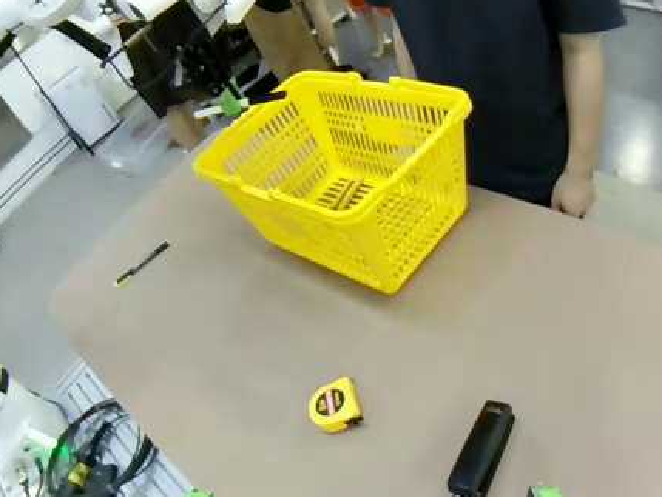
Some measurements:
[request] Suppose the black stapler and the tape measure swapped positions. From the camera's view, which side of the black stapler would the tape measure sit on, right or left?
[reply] right
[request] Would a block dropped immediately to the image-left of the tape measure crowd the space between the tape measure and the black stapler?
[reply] no
